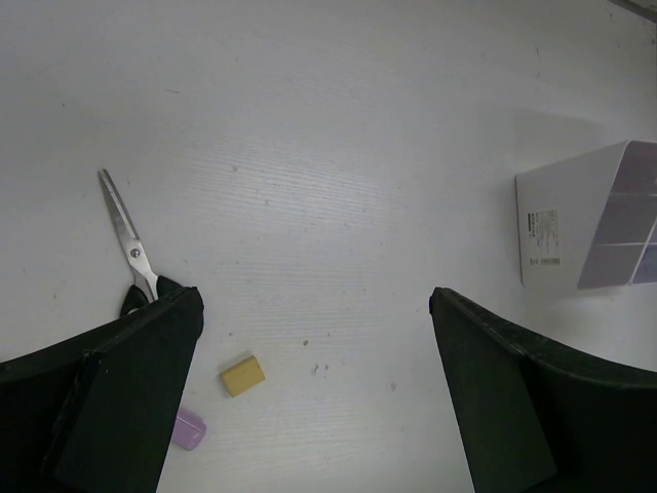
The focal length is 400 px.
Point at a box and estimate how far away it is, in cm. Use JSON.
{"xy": [585, 231], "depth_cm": 41.2}
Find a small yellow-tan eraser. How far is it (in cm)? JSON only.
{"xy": [243, 375], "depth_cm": 34.4}
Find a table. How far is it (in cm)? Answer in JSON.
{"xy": [313, 302], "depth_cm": 38.4}
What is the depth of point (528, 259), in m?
0.480
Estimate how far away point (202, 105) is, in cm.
35.2
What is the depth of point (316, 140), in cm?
39.3
